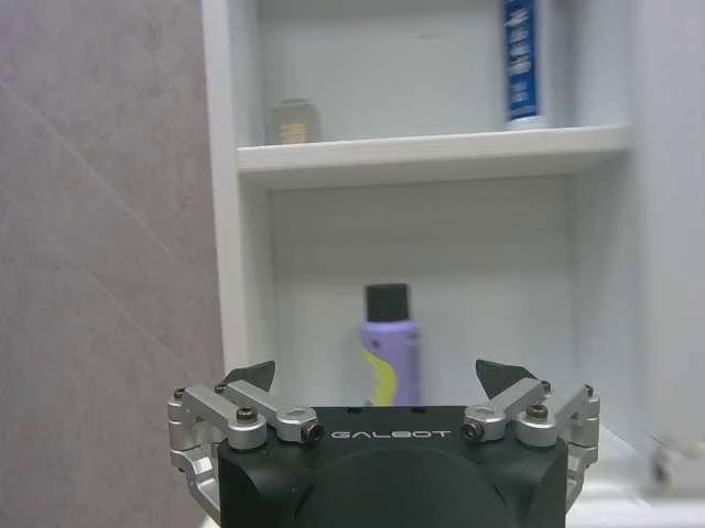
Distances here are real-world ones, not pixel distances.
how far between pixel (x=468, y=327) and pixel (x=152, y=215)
roughly 12.2 inches

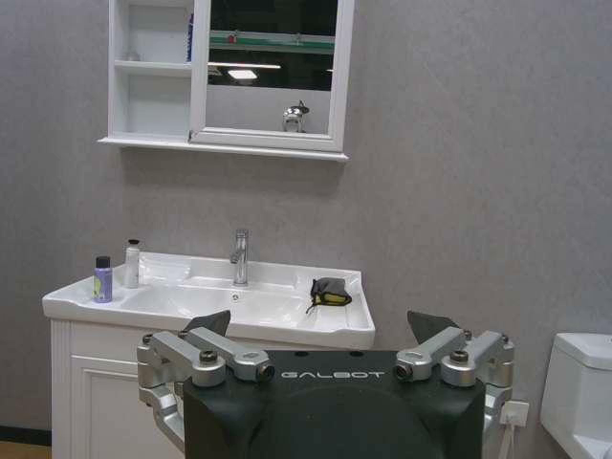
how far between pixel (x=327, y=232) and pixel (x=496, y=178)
roughly 23.2 inches

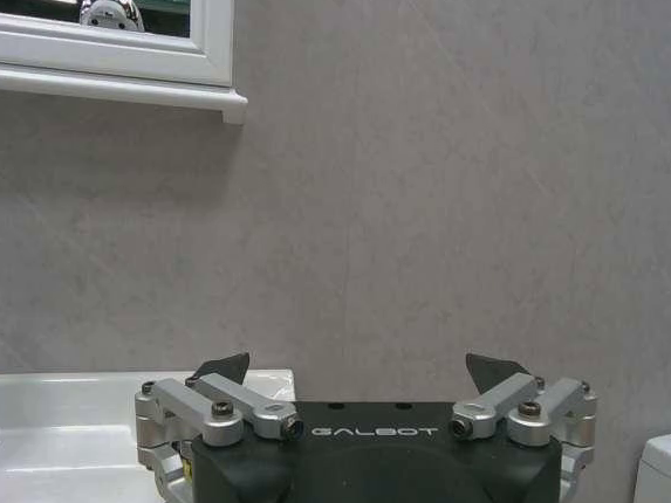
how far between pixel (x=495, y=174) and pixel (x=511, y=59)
roughly 7.3 inches

